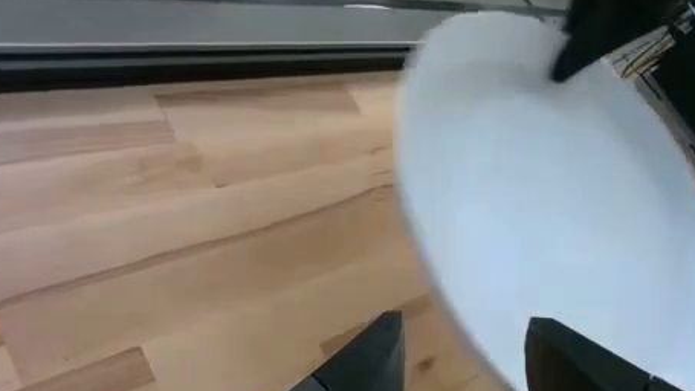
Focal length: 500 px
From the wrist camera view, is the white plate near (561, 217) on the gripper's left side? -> No
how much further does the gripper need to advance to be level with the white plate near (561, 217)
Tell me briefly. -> Approximately 192 mm.
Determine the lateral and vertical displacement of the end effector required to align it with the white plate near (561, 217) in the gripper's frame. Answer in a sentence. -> It's 74 mm to the right and 30 mm down in the gripper's frame.
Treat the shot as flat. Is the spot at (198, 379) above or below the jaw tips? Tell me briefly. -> In the shot, the spot at (198, 379) is below the jaw tips.
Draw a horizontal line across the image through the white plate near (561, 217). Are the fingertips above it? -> No.
